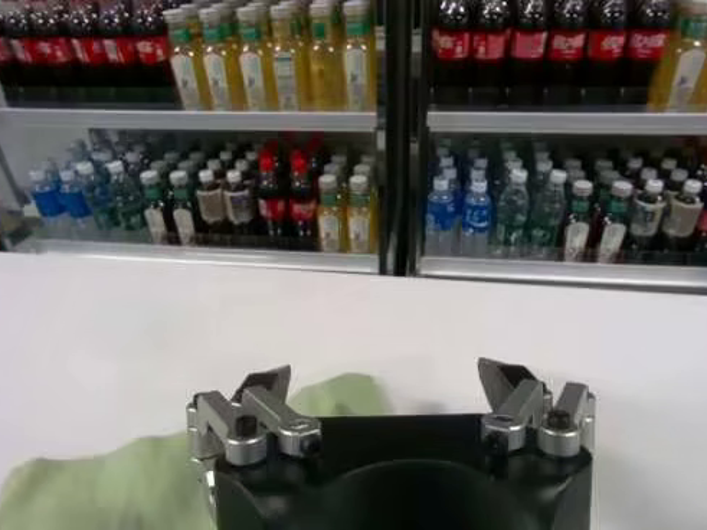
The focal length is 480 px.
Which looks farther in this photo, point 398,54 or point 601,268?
point 601,268

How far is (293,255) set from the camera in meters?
1.16

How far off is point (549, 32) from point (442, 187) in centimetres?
35.7

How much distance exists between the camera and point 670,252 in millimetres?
1009

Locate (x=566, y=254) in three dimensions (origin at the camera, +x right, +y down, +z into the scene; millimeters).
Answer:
(479, -24, 1048)

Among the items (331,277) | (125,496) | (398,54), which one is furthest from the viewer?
(398,54)

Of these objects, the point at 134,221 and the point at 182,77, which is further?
the point at 134,221

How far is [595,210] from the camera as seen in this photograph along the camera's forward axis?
101.7cm

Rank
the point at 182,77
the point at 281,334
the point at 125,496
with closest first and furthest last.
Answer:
the point at 125,496, the point at 281,334, the point at 182,77

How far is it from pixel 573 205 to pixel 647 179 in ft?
0.56

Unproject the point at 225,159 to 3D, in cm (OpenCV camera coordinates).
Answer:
(-31.8, -26.3, 120.6)

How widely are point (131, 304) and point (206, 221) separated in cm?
89.3

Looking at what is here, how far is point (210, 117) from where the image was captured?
3.354 feet

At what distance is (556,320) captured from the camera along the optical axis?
28.3 centimetres

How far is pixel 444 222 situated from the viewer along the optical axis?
1.05 metres

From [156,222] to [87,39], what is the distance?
0.41 metres

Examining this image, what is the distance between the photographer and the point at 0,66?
108.1 cm

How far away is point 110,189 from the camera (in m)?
1.18

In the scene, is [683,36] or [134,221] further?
[134,221]

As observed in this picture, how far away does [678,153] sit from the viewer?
107.6cm

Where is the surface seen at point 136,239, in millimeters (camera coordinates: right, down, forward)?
(-551, -64, 1234)

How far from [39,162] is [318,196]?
2.561 ft

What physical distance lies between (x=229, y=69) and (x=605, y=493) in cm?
101.9
